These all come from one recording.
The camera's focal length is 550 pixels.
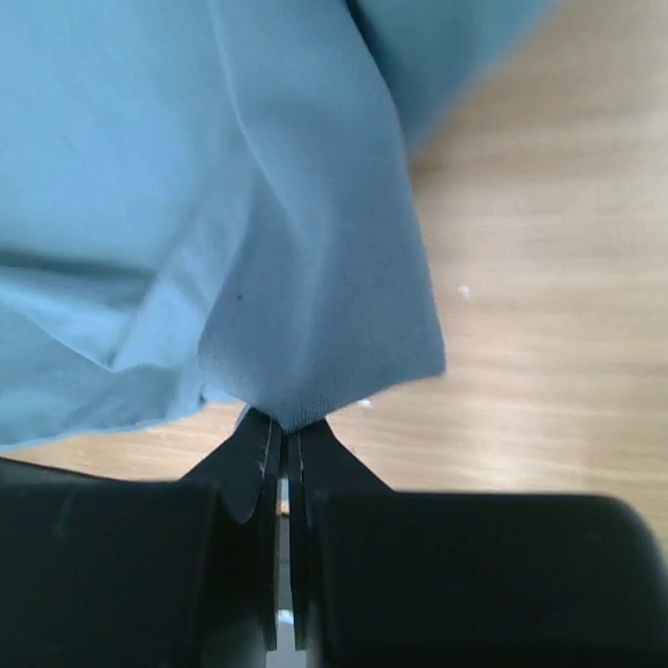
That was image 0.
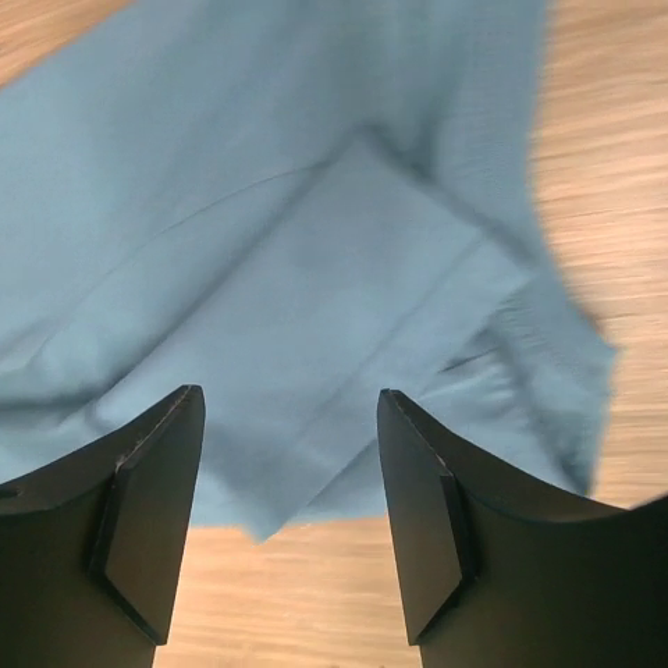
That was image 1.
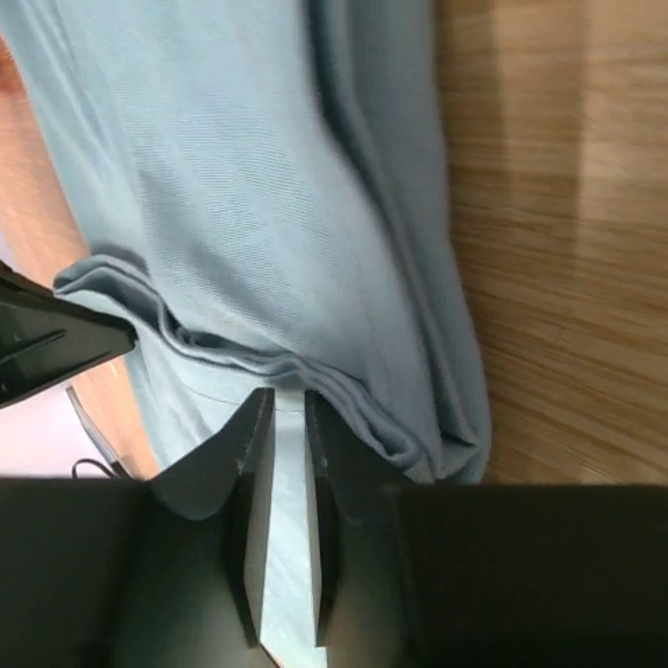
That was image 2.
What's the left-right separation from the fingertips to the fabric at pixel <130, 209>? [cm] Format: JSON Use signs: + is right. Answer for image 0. {"right_cm": -7.6}
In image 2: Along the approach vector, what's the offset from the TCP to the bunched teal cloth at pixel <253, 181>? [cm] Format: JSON {"result_cm": 2.8}
